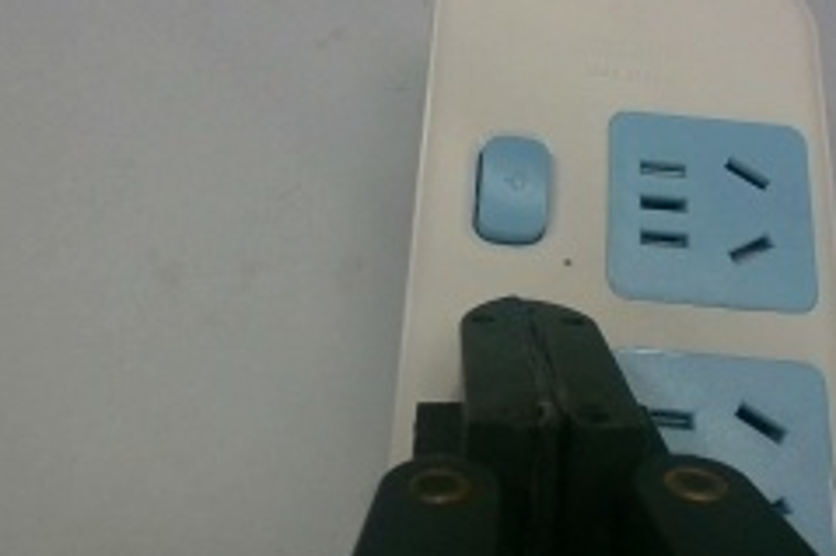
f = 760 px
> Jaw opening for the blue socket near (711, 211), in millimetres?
Looks like 34 millimetres.
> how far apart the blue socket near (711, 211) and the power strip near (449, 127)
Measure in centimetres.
The distance is about 4.5 centimetres.
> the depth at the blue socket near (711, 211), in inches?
I'd say 4.9 inches.
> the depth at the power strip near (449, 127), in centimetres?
That's 12.8 centimetres.
